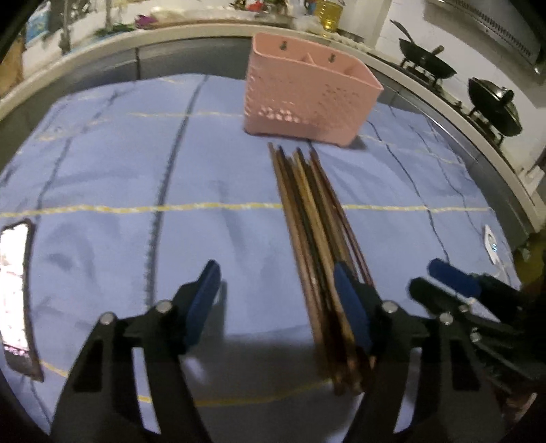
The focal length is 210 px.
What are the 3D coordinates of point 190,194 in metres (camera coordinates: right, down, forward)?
(-0.077, -0.019, 0.176)

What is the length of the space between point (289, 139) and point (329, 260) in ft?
0.529

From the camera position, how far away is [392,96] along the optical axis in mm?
599

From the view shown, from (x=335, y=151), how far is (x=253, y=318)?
226 mm

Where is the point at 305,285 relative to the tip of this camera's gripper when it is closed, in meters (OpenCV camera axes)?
(0.022, 0.019, 0.025)

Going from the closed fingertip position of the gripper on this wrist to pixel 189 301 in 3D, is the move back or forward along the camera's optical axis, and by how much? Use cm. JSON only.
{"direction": "back", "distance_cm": 4.9}

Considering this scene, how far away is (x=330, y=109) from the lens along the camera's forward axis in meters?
0.225

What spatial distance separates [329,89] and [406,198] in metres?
0.176

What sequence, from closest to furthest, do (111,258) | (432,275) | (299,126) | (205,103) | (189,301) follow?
(189,301) → (111,258) → (432,275) → (299,126) → (205,103)

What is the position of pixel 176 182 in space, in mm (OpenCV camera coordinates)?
(-93, -30, 178)

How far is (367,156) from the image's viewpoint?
27.8cm

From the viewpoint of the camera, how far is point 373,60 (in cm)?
57.3

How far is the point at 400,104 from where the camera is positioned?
0.591m

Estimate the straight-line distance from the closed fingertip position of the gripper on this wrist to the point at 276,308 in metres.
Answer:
0.035

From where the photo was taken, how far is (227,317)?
130mm

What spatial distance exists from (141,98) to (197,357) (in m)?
0.359

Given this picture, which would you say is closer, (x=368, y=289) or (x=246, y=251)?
(x=368, y=289)

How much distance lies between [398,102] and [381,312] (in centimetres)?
79.8

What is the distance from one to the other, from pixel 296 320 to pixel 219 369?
66mm

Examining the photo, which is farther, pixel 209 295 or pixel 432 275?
pixel 432 275

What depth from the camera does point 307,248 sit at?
173 mm

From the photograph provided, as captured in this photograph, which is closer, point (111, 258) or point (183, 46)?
point (111, 258)

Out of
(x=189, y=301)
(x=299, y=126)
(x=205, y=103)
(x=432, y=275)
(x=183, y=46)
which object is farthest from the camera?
(x=183, y=46)

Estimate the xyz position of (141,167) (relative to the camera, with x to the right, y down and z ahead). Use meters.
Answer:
(-0.137, -0.049, 0.177)

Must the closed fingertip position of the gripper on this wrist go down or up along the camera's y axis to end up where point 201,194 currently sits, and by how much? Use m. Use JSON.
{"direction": "up", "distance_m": 0.054}

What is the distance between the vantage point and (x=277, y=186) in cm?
20.6
